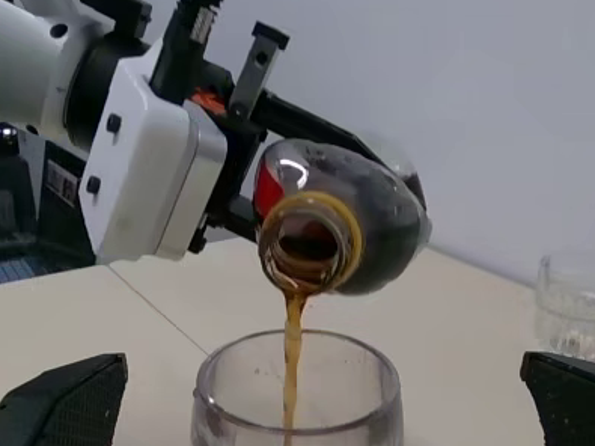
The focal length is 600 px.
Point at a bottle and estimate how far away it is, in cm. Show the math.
Position in the image: (344, 225)
Endpoints: (341, 149), (341, 293)
Size in pixels = 293 - 149 = 144 px
True size ≈ 4.3 cm
Distance from the camera = focal length * true size / size in pixels = 600 * 4.3 / 144 = 17.9 cm
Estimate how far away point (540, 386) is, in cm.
9.8
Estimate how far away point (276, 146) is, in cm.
18.3
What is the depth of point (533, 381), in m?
0.100
